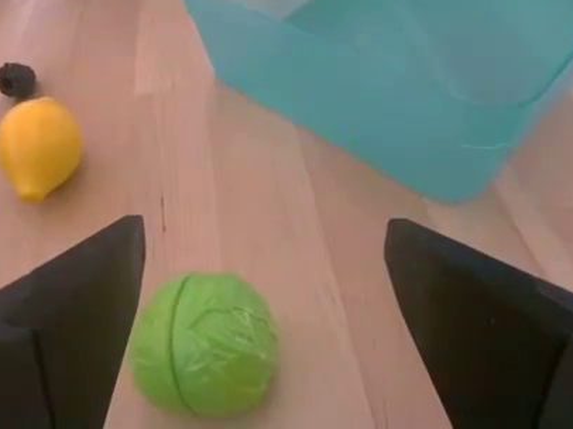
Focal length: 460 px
- what correction lines the end effector up with the cabbage at (202, 342)? horizontal and vertical
- Left by 1.7 centimeters; down by 4.8 centimeters
- In the approach direction, what's the distance between the fingertips and the cabbage at (202, 342)?
- Around 2.2 centimeters
